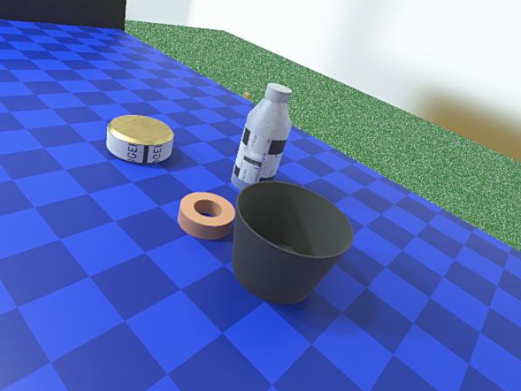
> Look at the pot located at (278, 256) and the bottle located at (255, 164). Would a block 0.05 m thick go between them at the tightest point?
Yes
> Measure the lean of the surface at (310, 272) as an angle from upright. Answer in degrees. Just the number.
10
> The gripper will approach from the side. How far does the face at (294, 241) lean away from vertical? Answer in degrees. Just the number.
10
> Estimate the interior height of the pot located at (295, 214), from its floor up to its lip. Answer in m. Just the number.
0.07
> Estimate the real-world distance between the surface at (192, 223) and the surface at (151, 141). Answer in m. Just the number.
0.14
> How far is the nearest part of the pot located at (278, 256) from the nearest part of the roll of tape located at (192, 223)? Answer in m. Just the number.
0.02
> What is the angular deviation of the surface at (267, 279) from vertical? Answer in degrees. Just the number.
10
